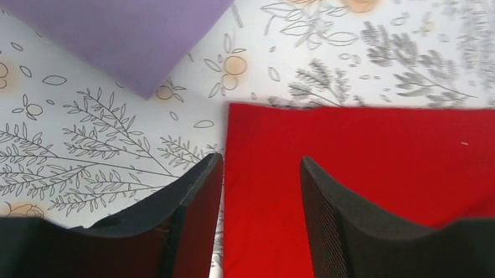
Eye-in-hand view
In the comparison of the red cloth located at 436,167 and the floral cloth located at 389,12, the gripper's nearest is the floral cloth.
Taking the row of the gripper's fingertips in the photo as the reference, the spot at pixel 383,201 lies below it.
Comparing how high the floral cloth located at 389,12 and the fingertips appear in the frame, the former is higher.
